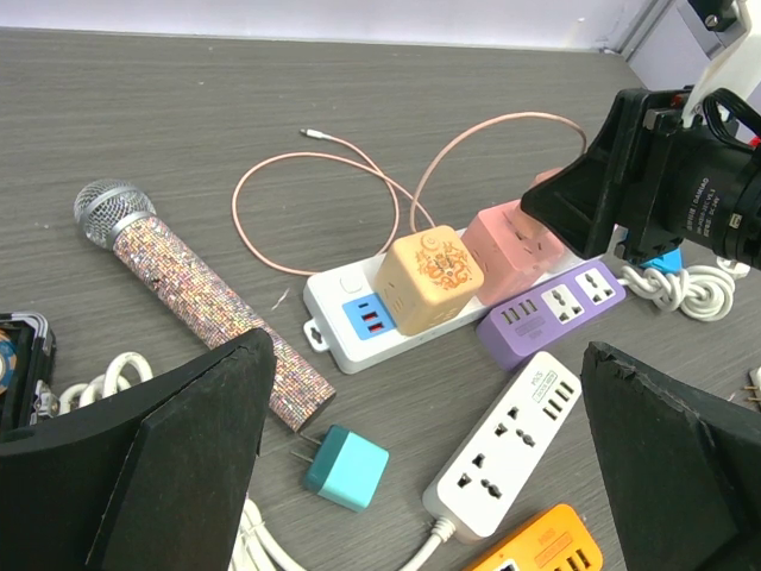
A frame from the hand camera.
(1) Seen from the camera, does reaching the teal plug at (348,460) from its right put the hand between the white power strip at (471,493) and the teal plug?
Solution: yes
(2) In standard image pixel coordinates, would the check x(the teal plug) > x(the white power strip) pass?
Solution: no
